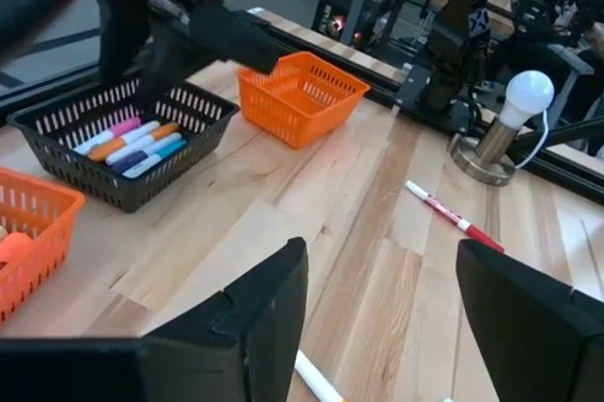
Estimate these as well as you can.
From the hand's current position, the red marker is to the right.
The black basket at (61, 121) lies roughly 346 millimetres from the fingertips.
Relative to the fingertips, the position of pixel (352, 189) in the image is higher.
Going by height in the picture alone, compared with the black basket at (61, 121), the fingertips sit lower.
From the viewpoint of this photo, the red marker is 484 millimetres away.
